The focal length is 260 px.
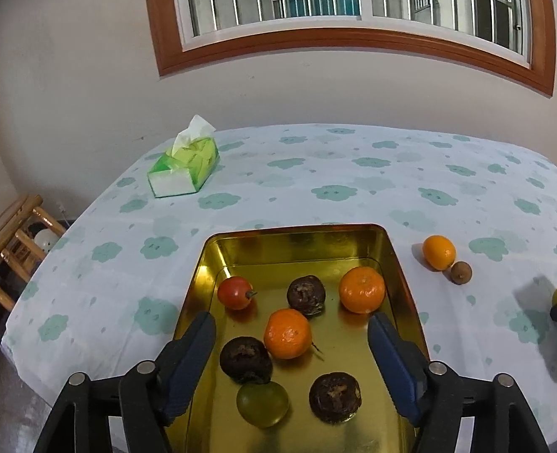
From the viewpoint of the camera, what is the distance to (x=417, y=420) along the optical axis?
0.05m

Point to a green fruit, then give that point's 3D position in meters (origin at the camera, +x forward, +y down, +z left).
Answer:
(263,404), at (0.140, 0.116, 0.011)

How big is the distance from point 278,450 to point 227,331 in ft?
0.38

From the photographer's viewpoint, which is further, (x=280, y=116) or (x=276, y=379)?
(x=280, y=116)

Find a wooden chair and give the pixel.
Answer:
[9,240]

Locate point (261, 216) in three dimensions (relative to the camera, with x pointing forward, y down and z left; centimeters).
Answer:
(34.8, -1.3, 2.2)

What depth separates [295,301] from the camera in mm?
217

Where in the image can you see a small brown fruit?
(460, 272)

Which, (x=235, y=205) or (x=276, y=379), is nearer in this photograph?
(x=276, y=379)

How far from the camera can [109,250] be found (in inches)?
13.33

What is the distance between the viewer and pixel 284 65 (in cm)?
72.5

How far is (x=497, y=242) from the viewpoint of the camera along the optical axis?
0.25 meters

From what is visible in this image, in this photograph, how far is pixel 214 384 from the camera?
0.585ft

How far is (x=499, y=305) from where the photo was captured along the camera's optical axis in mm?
187

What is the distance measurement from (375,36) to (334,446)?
0.91 meters

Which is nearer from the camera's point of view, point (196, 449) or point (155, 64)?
point (196, 449)

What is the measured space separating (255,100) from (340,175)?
567 millimetres

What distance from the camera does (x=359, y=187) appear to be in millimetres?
379

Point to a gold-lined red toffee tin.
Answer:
(298,238)

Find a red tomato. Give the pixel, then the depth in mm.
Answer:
(236, 293), 223 mm

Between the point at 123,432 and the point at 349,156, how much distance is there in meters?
0.53

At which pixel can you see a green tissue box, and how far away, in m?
(185, 168), 0.403 m

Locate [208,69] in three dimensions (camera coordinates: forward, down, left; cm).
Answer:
(76.8, -55.9, 25.0)
